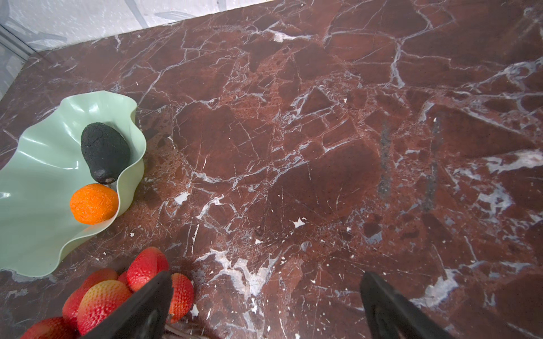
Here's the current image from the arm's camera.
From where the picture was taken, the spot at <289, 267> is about 7.9 inches away.
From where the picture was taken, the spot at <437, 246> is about 7.1 inches away.
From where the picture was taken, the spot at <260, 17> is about 14.1 inches away.
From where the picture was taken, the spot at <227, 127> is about 11.2 inches away.
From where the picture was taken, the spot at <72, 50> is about 18.4 inches away.
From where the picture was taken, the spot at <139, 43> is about 16.4 inches away.
